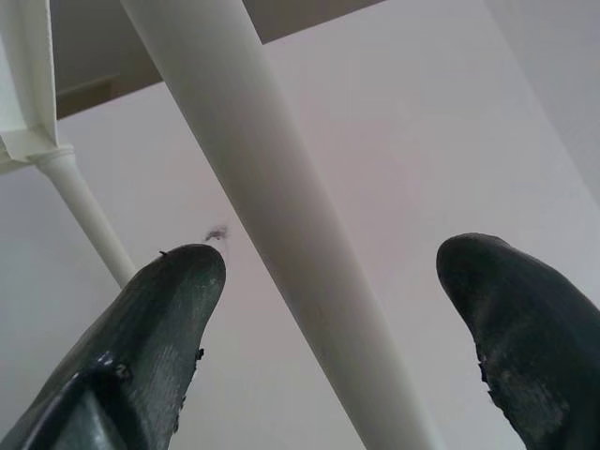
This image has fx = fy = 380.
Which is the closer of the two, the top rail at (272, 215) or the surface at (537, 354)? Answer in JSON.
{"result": "surface at (537, 354)"}
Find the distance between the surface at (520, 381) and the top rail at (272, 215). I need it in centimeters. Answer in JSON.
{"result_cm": 6}
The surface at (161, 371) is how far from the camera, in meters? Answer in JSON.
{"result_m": 0.06}
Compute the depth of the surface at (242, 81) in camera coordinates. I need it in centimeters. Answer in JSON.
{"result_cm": 8}
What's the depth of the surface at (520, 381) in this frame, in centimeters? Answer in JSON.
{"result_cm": 7}
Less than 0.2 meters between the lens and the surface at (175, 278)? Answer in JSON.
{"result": true}
